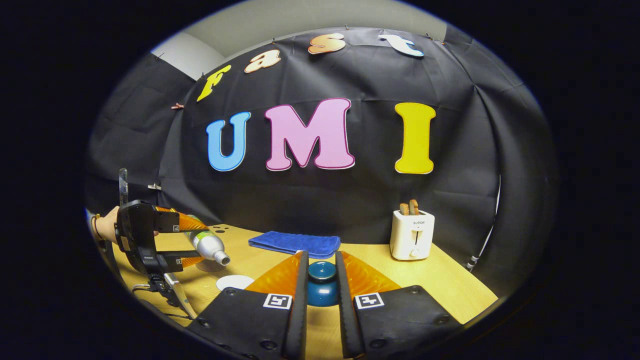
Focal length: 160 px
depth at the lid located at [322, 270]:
4.2 inches
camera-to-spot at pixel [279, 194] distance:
29.3 inches
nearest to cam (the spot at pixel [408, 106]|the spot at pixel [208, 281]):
The spot at pixel [208, 281]
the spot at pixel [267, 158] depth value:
29.2 inches
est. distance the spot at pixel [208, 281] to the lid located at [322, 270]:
16.9 inches
